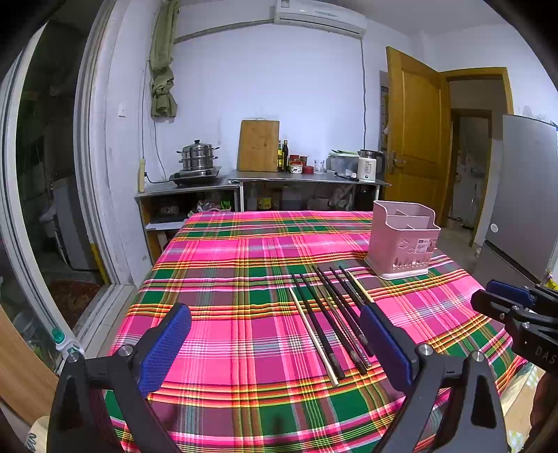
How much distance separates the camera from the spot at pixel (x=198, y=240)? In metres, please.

Maybe 0.543 metres.

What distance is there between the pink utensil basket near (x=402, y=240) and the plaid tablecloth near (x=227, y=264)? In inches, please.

About 14.1 inches.

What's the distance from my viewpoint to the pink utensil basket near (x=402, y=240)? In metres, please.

Depth: 0.364 metres.

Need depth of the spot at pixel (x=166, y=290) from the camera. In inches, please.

The spot at pixel (x=166, y=290) sits about 13.9 inches away.

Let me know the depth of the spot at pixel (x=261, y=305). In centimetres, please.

Roughly 33.8 centimetres.

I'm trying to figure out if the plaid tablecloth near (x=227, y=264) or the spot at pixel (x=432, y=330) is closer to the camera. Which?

I'd say the spot at pixel (x=432, y=330).

